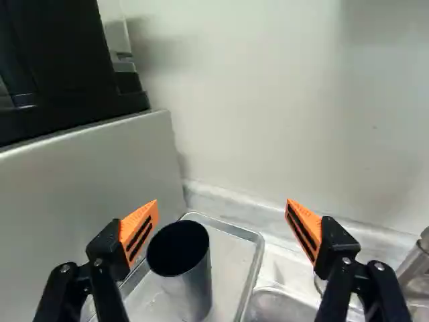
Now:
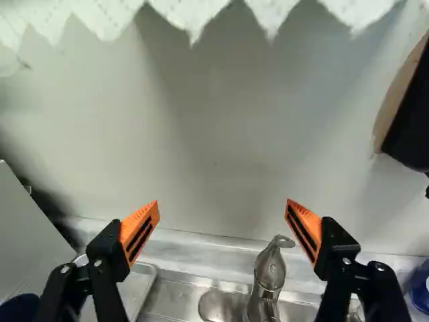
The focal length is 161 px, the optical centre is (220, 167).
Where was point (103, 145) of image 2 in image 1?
[250, 106]
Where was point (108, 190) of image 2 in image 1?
[232, 154]
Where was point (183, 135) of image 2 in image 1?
[348, 94]
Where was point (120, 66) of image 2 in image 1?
[308, 23]
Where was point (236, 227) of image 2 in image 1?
[366, 209]
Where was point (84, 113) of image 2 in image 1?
[246, 73]
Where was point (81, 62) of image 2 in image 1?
[267, 23]
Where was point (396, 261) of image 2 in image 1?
out of view
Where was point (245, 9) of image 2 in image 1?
out of view
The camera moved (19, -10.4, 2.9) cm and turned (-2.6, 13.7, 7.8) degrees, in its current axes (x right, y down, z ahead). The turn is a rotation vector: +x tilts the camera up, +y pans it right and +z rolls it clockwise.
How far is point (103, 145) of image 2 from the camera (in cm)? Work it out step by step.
In image 1: (250, 106)
Lens distortion: small
Without the rotation = (250, 106) rotated by (2.6, -13.7, -7.8) degrees = (202, 97)
Disparity in x = 202 - 103 = 99 px
Pixels from centre = 202 - 220 = -18 px
Depth = (focal length * move right - pixels from centre * move ahead) / disparity = (161 * 19 - (-18) * 2.9) / 99 = (3059 - (-52.2)) / 99 = 3111.2 / 99 = 31.4 cm
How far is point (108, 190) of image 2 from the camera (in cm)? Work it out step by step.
In image 1: (232, 154)
Lens distortion: small
Without the rotation = (232, 154) rotated by (2.6, -13.7, -7.8) degrees = (191, 148)
Disparity in x = 191 - 108 = 83 px
Pixels from centre = 191 - 220 = -29 px
Depth = (focal length * move right - pixels from centre * move ahead) / disparity = (161 * 19 - (-29) * 2.9) / 83 = (3059 - (-84.1)) / 83 = 3143.1 / 83 = 37.9 cm
